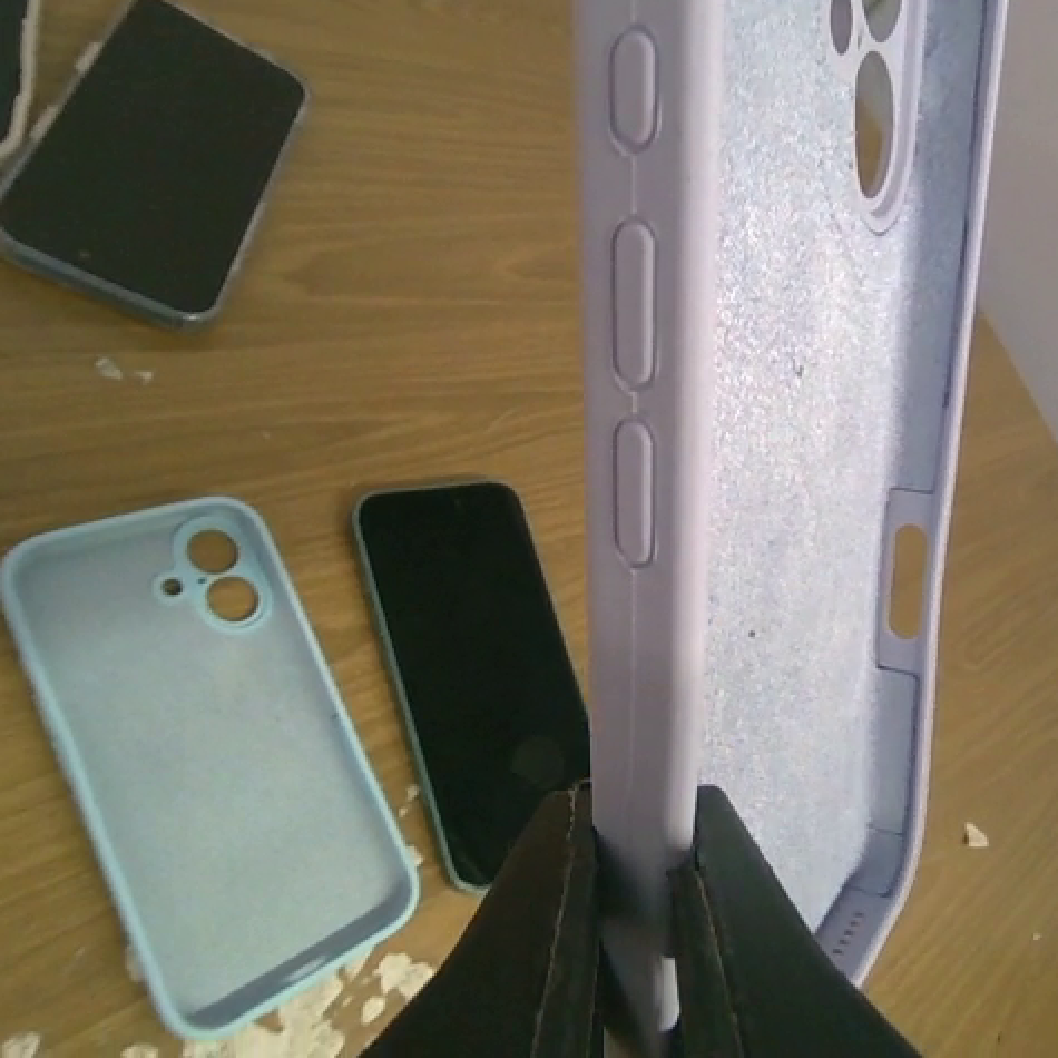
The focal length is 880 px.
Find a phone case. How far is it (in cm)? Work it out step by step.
Position in the image: (248, 847)
Endpoints: (119, 518), (304, 986)
Size in the image = √((304 - 119)² + (986 - 518)²) = 503 px
Physical size ≈ 15.0 cm
Depth = focal length × physical size / size in the image = 880 × 15.0 / 503 = 26.2 cm
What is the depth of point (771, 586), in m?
0.120
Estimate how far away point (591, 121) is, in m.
0.063
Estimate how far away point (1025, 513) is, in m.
0.621
